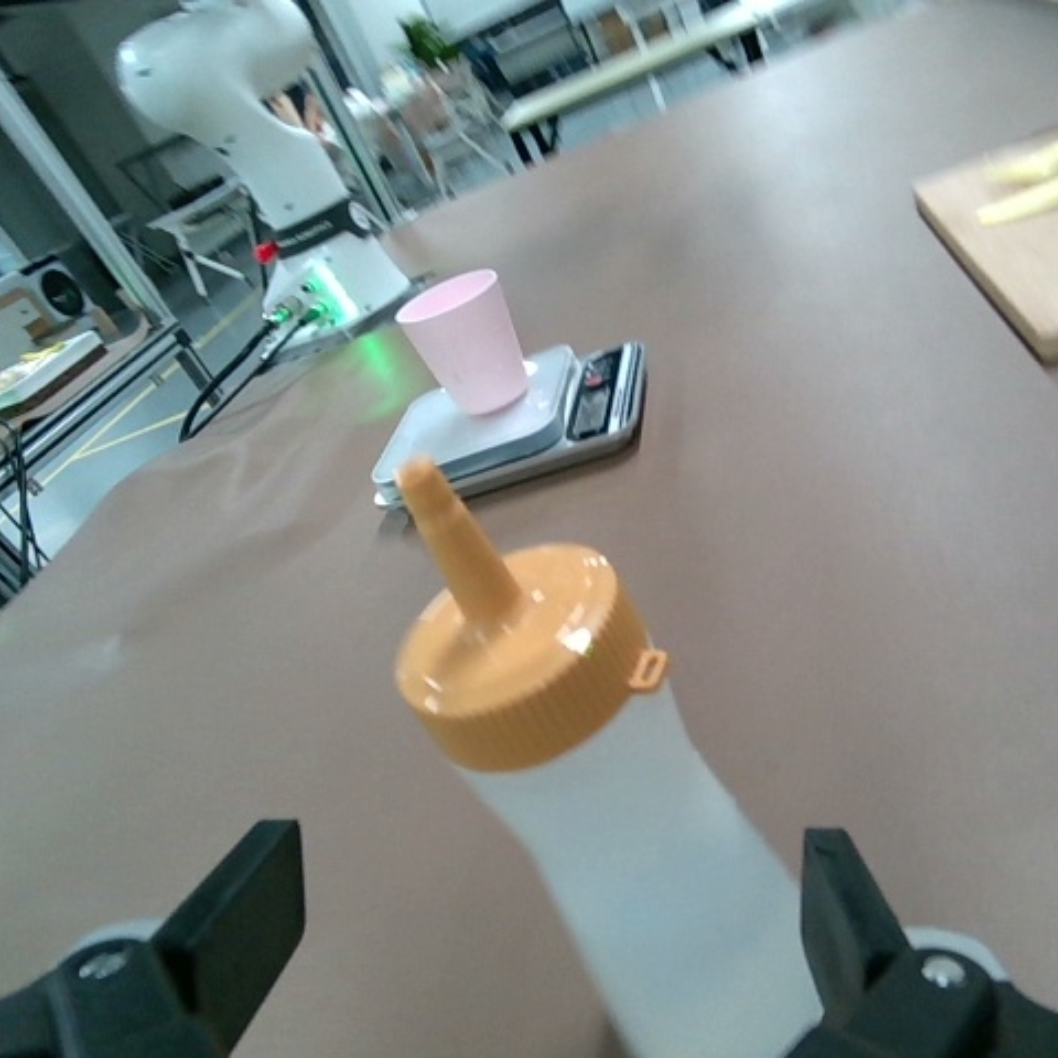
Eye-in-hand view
Which statement about distance from the camera is true: the orange cap at 519,662 is nearer or the pink cup is nearer?
The orange cap is nearer.
If a sensor reports each object's distance from the lens in meters, which reading would be higher, the pink cup or the thin nozzle?
The pink cup.
To photograph it on a seamless paper sweep, which of the thin nozzle or the pink cup would need the shorter sheet?
The thin nozzle.
If a list named the thin nozzle as the compact one and the pink cup as the bulky one, would the list contain an error?
No.
